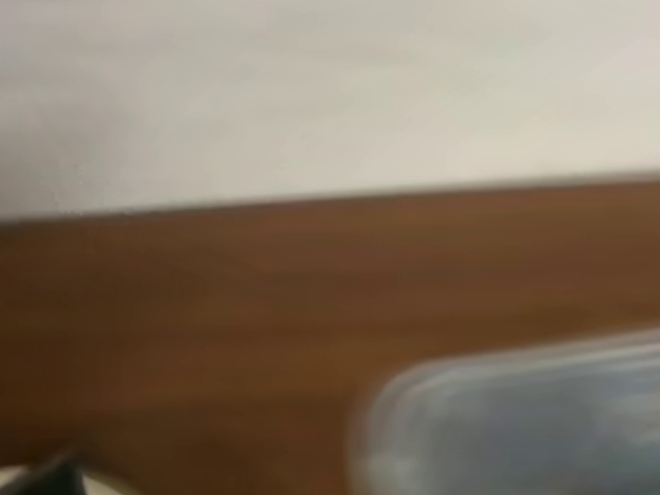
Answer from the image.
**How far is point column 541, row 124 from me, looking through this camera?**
Around 405 millimetres

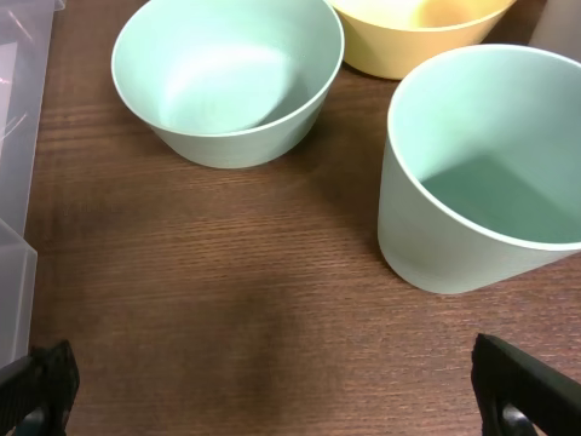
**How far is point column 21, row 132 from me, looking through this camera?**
Around 225 millimetres

